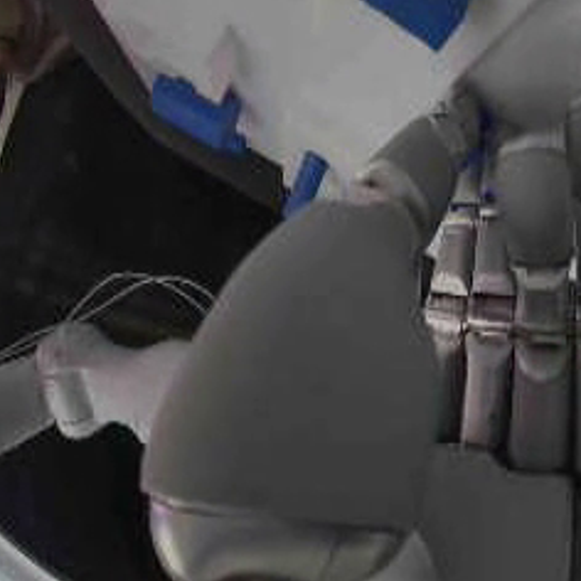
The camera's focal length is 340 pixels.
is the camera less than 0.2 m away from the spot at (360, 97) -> yep
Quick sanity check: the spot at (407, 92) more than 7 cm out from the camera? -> yep
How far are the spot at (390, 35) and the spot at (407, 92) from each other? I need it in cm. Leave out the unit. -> 2.6
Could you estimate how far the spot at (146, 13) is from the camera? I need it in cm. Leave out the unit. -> 14.3
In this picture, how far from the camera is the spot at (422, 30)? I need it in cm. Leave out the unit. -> 5.6
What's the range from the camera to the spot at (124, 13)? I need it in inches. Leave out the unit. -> 5.9
